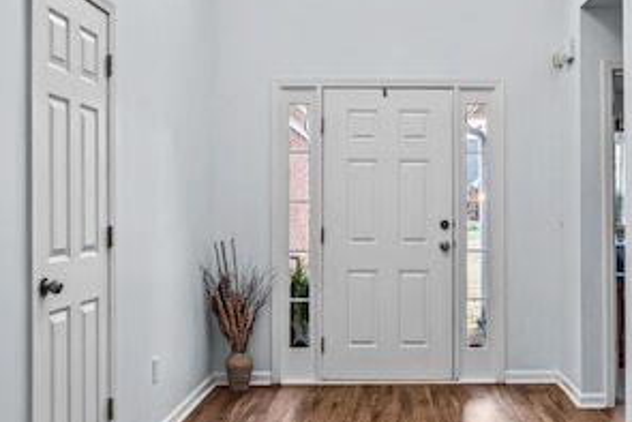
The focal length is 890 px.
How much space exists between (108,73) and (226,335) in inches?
91.9

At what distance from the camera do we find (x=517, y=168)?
572 centimetres

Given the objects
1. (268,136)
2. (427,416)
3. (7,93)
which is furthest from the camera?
(268,136)

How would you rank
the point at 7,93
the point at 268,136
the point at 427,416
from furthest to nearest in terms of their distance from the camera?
the point at 268,136 > the point at 427,416 > the point at 7,93

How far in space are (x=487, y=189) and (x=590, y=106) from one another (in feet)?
3.38

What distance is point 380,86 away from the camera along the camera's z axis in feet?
19.0

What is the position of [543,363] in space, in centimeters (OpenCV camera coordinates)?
(147, 98, 574)

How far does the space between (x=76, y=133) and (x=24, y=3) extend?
621 millimetres

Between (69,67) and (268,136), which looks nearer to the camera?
(69,67)

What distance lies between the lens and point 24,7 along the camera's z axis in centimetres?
304

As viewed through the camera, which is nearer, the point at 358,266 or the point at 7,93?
the point at 7,93

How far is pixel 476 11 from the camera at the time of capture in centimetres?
571

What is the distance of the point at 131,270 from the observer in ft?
13.9

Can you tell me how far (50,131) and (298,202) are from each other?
2.79 metres

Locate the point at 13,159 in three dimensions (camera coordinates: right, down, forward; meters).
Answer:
(-0.96, -0.17, 2.98)

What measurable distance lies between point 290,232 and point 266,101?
2.85 ft

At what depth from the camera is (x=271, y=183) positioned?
5888mm

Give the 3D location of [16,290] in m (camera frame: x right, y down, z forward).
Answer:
(-0.94, 0.24, 3.01)

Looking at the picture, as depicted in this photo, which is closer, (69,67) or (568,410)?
(69,67)

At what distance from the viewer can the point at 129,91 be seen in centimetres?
417

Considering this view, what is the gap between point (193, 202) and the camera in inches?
213

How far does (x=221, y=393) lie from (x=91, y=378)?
2054 mm

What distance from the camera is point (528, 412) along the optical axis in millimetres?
4979
